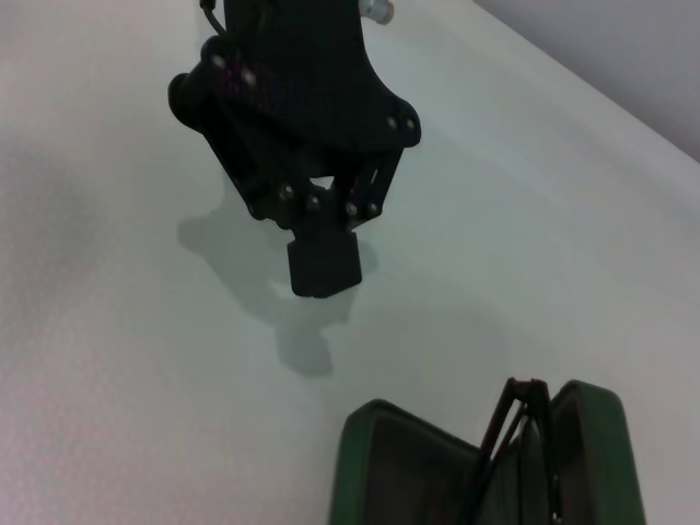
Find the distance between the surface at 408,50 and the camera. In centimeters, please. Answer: Estimated at 53.7 cm.
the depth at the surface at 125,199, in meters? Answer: Depth: 0.328 m.
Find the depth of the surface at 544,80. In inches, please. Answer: Somewhere near 25.4 in.
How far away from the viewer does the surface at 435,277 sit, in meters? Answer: About 0.391 m.
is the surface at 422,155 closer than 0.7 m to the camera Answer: Yes.
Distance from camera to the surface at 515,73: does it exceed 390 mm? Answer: Yes.
